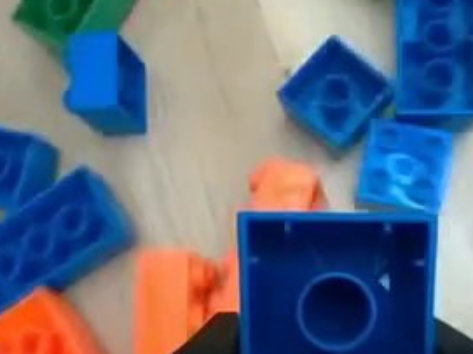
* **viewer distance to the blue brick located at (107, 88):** 0.215 m
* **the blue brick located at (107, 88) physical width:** 0.033 m
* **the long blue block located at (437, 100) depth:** 0.214 m
